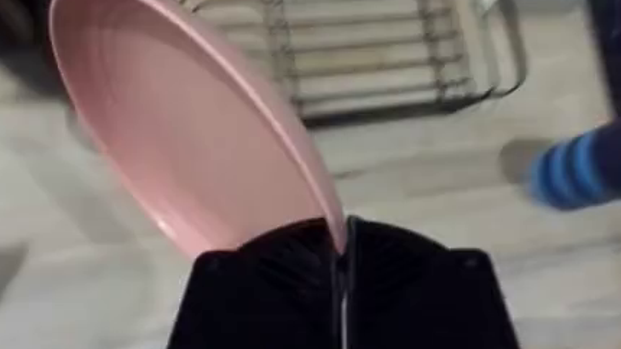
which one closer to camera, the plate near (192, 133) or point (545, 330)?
The plate near (192, 133)
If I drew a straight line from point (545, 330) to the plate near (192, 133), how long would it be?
About 47.0 centimeters
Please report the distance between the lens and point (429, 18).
About 59.2 centimeters
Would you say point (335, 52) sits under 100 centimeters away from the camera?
Yes
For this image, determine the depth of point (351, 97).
About 55.4 centimeters
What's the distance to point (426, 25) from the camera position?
About 58.9 centimeters
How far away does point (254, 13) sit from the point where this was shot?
About 55.8 centimeters
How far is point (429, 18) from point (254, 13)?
About 19.5 centimeters
